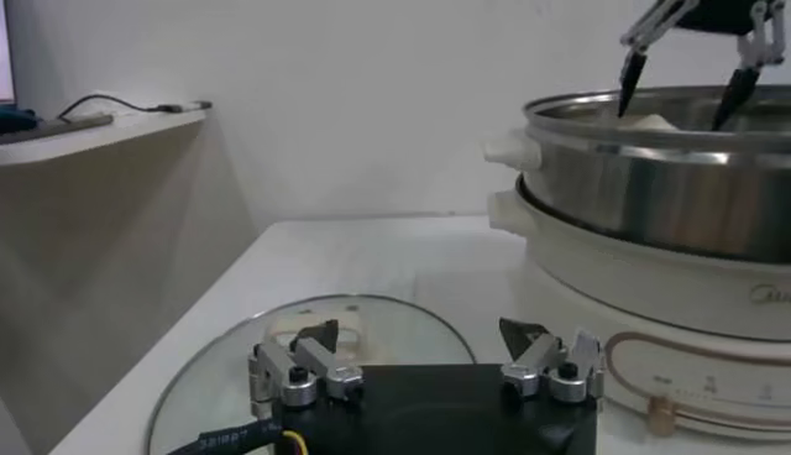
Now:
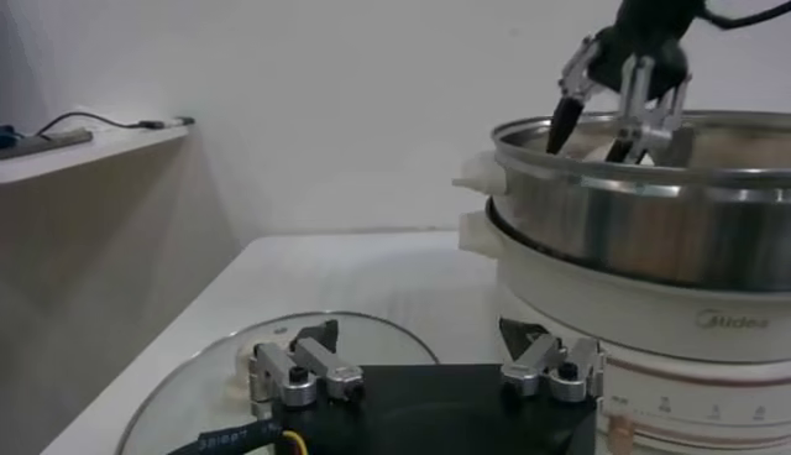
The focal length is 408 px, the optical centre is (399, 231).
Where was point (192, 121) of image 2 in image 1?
[209, 105]
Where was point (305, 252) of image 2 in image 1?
[324, 236]
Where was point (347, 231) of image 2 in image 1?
[366, 215]
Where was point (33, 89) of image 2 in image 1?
[52, 75]
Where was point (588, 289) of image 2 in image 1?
[629, 265]
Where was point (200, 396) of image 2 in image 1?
[227, 376]
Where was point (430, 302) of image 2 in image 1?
[454, 284]
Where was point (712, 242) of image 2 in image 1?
[770, 212]
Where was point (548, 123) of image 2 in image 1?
[582, 100]
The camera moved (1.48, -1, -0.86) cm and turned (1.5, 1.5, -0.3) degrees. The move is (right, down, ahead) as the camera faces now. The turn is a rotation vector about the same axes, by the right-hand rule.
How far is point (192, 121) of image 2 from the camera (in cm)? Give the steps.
Match in image 1: (209, 105)
Lens distortion: small
Corrected for the turn = (209, 105) rotated by (-1.5, -1.5, 0.3) degrees = (198, 114)
Shift in y = 114 - 121 = -7 px, too small to triangulate
Estimated depth ≈ 69.4 cm
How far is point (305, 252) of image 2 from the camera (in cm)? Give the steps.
Match in image 1: (324, 236)
Lens distortion: small
Corrected for the turn = (324, 236) rotated by (-1.5, -1.5, 0.3) degrees = (313, 246)
Shift in x = 313 - 305 = 8 px, too small to triangulate
Estimated depth ≈ 68.0 cm
